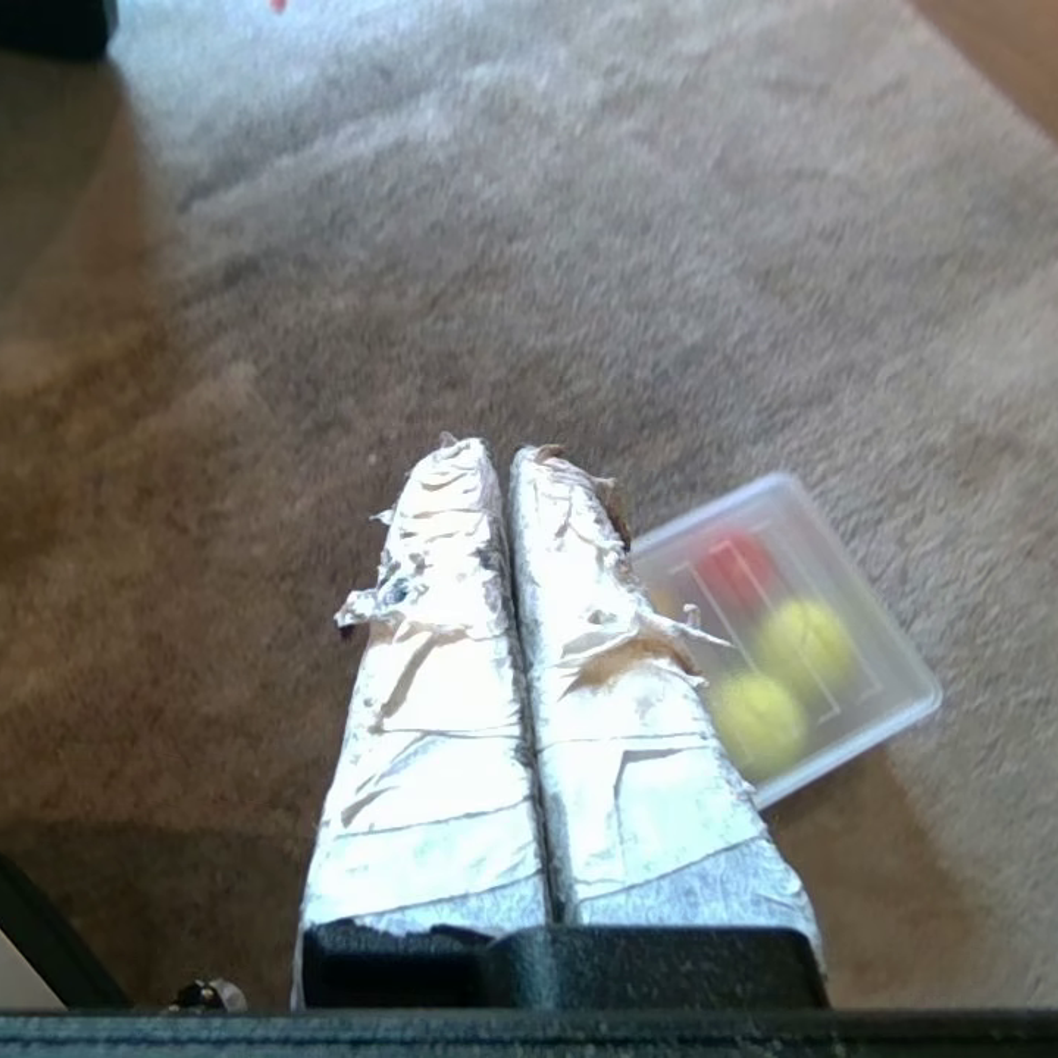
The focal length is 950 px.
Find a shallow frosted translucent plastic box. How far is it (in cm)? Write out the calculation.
Pixel: (823, 685)
Edges: (709, 502), (854, 756)
Size in the image = sqrt((854 - 709)^2 + (756 - 502)^2) = 292 px
Real size: about 18.4 cm
Depth = focal length * real size / size in the image = 950 * 18.4 / 292 = 59.9 cm
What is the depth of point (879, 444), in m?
0.744
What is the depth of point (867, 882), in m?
0.634
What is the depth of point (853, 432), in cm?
74.7
